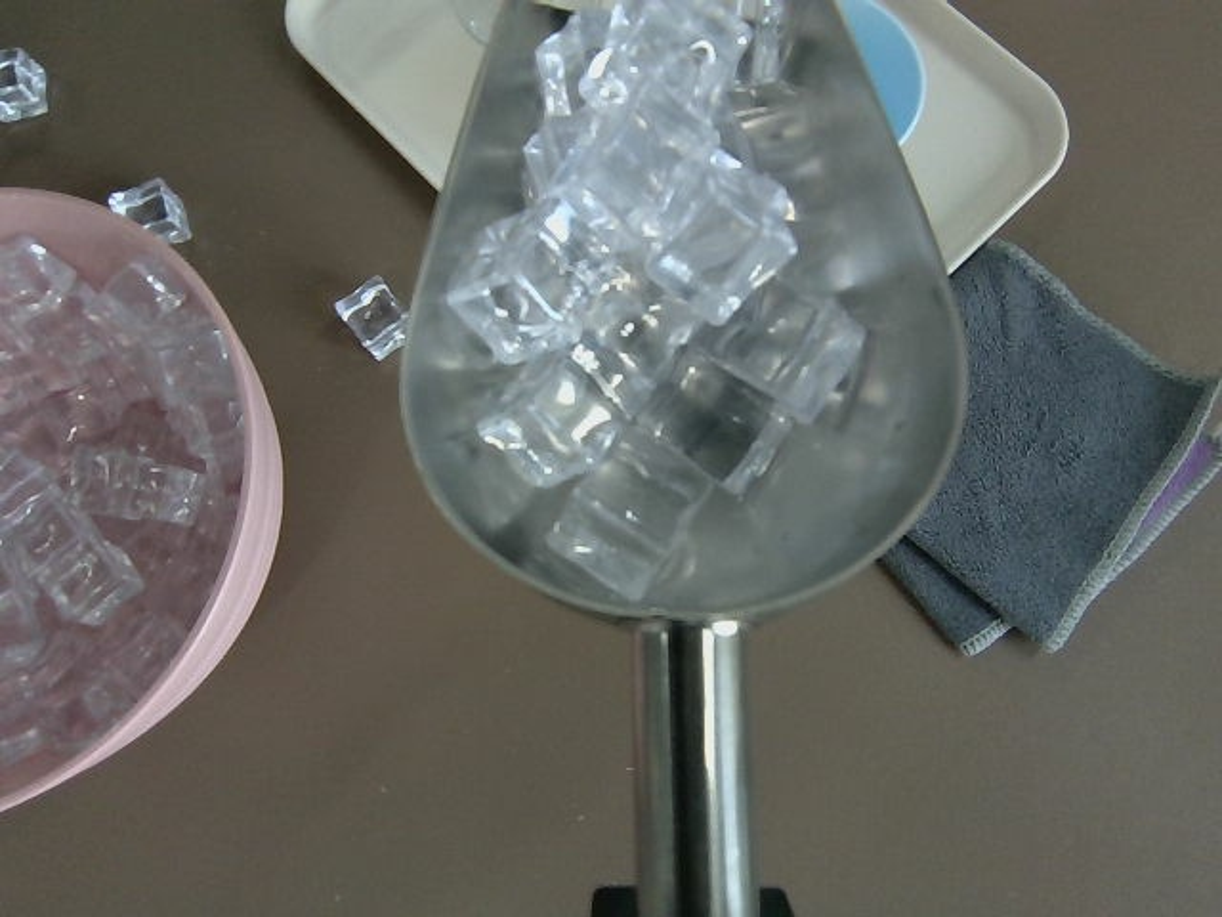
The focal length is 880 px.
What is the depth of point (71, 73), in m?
0.42
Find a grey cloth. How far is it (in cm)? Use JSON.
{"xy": [1072, 461], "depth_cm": 34.8}
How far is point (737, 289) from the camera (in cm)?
17.0
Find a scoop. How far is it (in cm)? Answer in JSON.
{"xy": [688, 381], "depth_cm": 17.1}
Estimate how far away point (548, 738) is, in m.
0.34
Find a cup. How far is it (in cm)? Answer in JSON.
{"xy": [881, 58], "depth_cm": 35.8}
